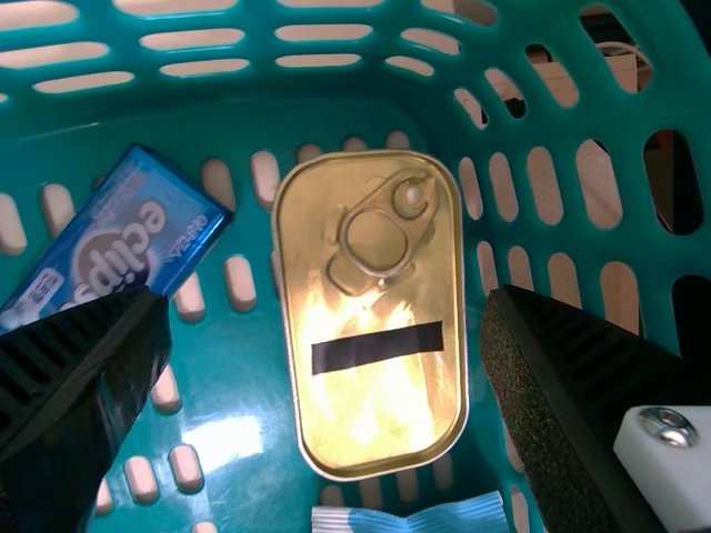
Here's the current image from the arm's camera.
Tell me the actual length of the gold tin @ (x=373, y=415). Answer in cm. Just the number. 10.2
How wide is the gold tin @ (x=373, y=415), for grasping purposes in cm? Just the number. 5.6
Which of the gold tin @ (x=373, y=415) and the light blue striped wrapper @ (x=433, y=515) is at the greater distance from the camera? light blue striped wrapper
